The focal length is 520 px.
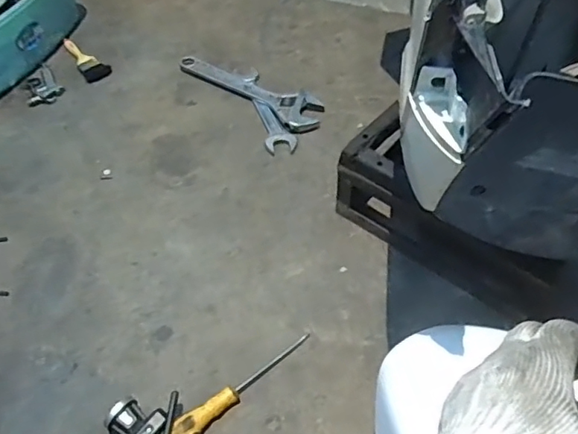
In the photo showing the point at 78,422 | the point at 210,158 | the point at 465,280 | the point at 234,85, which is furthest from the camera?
the point at 234,85

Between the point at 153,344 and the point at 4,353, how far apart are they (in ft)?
0.737

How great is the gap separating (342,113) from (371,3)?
1.727 ft

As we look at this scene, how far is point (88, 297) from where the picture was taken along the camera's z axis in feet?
2.790

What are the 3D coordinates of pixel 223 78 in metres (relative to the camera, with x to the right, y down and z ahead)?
(-0.152, -0.318, 1.187)

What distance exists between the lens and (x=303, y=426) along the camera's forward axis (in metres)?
0.714

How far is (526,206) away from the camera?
53.8 centimetres

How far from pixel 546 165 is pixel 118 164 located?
2.638 feet

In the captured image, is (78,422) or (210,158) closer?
(78,422)

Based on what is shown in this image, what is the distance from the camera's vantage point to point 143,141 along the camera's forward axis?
1.083 m

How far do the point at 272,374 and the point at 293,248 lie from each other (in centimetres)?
23.0

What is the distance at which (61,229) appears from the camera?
940 mm

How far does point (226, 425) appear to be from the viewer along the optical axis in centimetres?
71.8

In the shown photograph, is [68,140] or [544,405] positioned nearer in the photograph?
[544,405]

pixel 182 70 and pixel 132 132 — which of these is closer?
pixel 132 132

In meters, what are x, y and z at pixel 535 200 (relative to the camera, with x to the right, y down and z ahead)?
(0.253, -0.017, 0.530)

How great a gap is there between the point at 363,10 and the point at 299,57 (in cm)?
29.3

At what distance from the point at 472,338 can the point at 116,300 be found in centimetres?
56.8

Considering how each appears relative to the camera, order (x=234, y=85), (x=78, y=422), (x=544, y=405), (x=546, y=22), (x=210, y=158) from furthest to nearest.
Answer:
(x=234, y=85) > (x=210, y=158) > (x=78, y=422) > (x=546, y=22) > (x=544, y=405)

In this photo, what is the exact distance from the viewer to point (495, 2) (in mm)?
334

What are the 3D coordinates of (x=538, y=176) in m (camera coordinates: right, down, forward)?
(0.245, -0.040, 0.507)

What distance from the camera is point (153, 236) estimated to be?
0.926 m

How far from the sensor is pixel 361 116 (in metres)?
1.117
